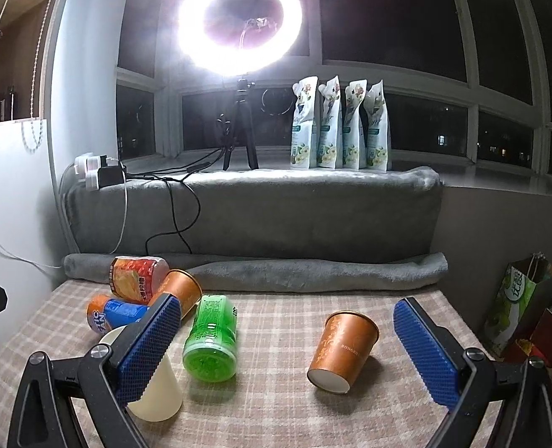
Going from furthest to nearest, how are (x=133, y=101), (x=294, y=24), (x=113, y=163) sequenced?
(x=133, y=101), (x=113, y=163), (x=294, y=24)

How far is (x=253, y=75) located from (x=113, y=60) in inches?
25.28

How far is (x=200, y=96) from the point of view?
1.13m

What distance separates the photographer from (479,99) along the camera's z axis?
97.3cm

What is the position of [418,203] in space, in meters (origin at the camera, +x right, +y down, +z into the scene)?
(0.269, -0.039, 0.437)

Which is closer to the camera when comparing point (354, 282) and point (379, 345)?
point (379, 345)

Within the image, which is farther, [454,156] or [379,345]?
[454,156]

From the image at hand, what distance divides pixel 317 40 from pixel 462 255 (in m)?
1.08

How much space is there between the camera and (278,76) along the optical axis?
1.05 m

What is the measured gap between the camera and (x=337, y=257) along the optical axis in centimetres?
48.3

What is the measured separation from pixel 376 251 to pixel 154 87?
1149 mm

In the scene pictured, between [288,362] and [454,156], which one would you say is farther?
[454,156]

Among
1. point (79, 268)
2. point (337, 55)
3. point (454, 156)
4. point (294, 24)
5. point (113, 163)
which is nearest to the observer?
point (294, 24)

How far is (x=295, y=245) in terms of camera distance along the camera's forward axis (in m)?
0.48

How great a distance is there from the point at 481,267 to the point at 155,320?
0.67 m

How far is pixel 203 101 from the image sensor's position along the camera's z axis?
1.14m

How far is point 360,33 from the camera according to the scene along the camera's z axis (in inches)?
37.94

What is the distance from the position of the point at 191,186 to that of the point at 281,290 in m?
0.25

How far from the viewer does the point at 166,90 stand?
3.471 feet

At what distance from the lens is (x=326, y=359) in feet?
0.80

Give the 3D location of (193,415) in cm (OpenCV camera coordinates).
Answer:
(-9.4, 21.3, 21.8)

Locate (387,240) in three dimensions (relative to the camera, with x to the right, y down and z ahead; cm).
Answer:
(21.6, 3.3, 46.6)
